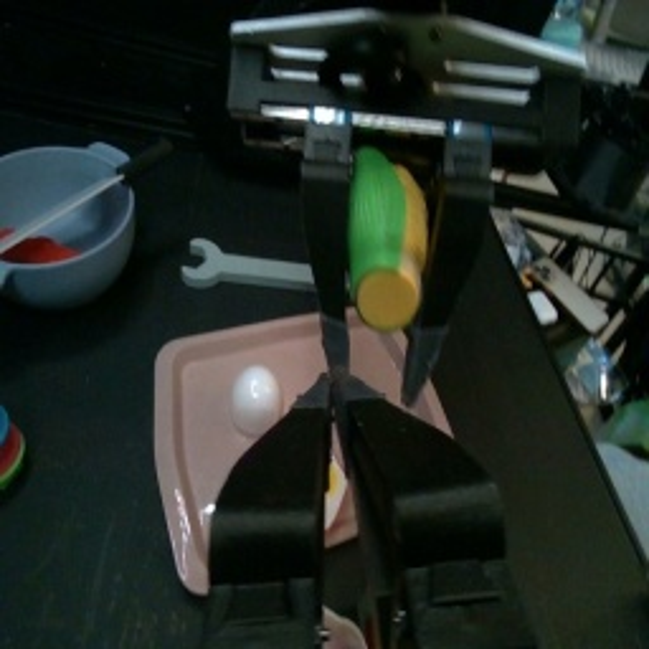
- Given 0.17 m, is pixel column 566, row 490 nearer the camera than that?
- Nope.
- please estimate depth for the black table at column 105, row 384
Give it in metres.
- Roughly 0.305 m.
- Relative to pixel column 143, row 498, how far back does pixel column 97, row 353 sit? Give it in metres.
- Roughly 0.049 m.
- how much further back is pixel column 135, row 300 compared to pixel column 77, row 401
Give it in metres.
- Roughly 0.061 m.
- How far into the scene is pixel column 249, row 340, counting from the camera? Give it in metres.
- Roughly 0.349 m.
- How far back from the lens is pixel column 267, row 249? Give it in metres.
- Roughly 0.426 m.
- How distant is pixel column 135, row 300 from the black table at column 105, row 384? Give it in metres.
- Roughly 0.070 m.
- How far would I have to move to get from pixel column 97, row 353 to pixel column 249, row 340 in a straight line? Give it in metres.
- Roughly 0.121 m.
